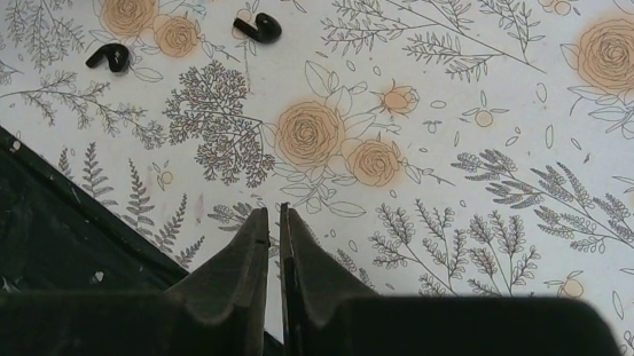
the earbud at column 268, row 31 z distance from camera (centimetres):
27
